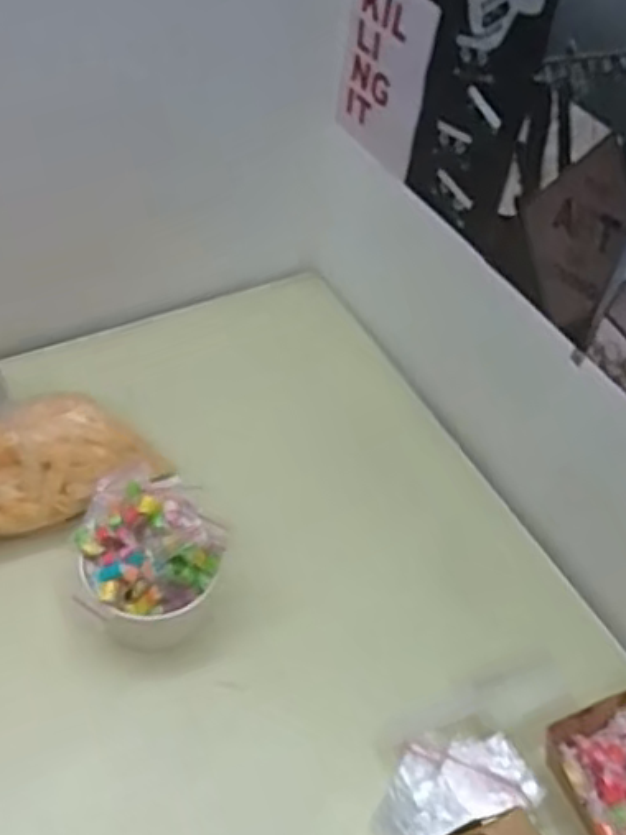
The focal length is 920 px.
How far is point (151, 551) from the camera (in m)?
0.66
